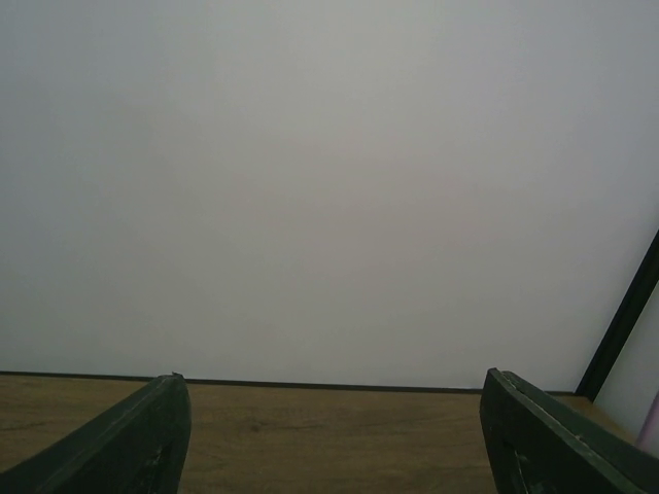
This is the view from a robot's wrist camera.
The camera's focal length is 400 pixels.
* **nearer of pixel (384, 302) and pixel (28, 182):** Pixel (28, 182).
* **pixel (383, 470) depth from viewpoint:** 55.6cm.
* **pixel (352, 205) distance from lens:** 62.7cm.
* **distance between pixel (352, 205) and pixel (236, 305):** 24.2cm.
